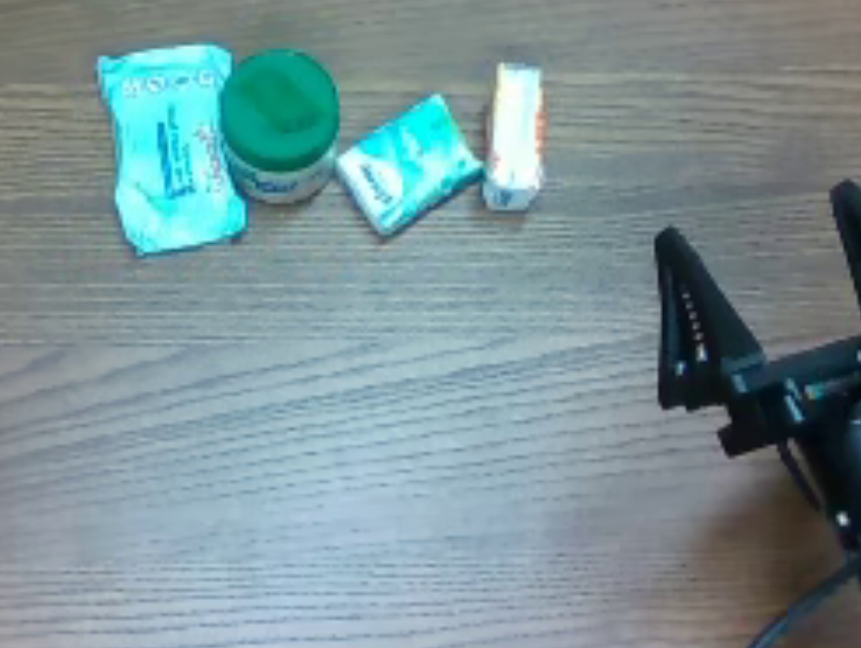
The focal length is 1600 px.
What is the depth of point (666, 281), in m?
0.731
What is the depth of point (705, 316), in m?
0.691
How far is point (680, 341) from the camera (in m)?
0.727
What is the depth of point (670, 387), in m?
0.719
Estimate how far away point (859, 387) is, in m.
0.680
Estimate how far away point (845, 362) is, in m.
0.682
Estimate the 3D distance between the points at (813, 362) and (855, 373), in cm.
1.9
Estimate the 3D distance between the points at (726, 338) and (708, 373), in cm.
1.7
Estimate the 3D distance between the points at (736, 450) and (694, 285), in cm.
7.7
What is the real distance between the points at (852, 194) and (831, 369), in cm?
10.7
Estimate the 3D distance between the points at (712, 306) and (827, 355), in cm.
5.1
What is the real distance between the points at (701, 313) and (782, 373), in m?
0.041
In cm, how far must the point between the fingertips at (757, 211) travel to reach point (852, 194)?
4.7
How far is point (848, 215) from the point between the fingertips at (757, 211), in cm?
4.8
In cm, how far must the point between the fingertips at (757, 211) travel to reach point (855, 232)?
5.2
